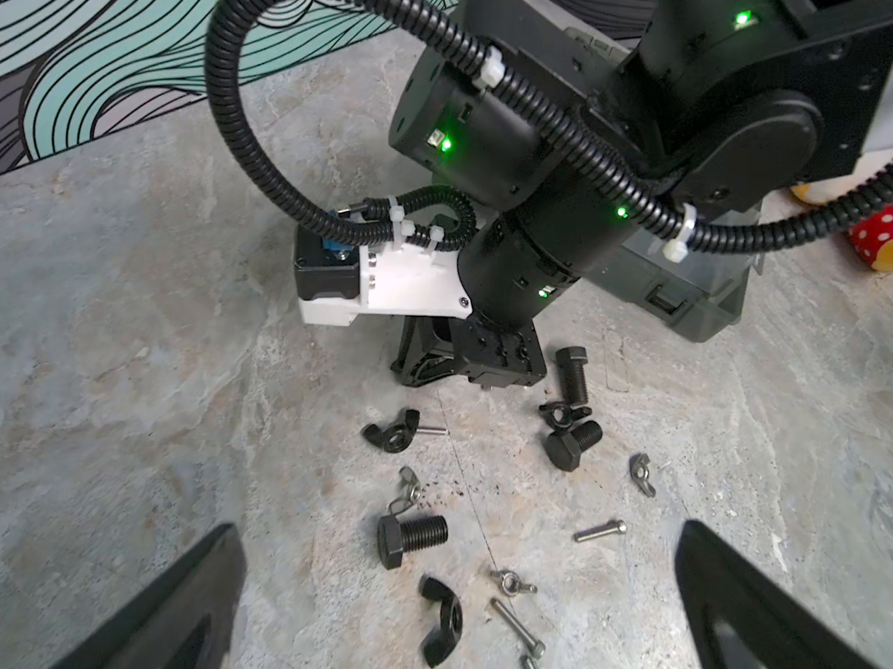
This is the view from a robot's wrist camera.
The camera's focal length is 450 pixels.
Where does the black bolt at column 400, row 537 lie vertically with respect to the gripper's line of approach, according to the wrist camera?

Down 6.2 inches

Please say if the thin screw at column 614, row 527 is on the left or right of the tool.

Right

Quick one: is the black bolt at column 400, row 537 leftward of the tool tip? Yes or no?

Yes

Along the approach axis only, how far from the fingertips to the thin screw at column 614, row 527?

Roughly 5.4 inches

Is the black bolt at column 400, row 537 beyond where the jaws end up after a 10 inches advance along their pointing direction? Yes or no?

No

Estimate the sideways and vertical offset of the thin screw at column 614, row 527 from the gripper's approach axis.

Right 4.0 inches; down 7.4 inches

